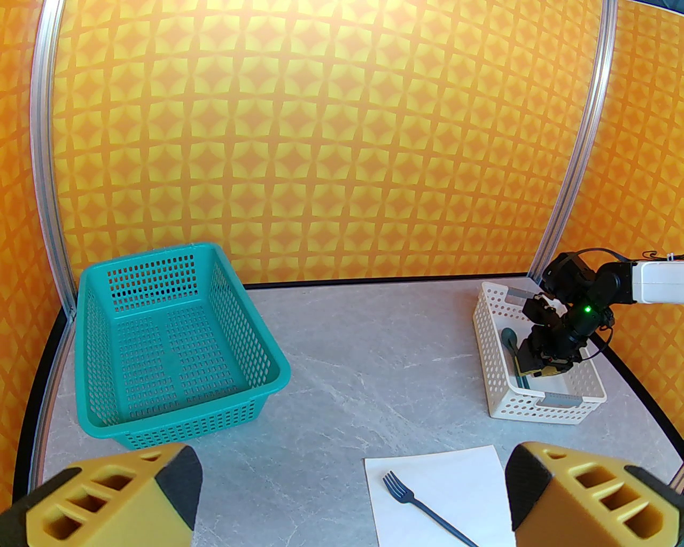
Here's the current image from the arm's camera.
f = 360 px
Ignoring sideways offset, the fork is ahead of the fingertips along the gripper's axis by 16.5 centimeters.
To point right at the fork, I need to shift 7.8 centimeters to the right and 31.5 centimeters down.
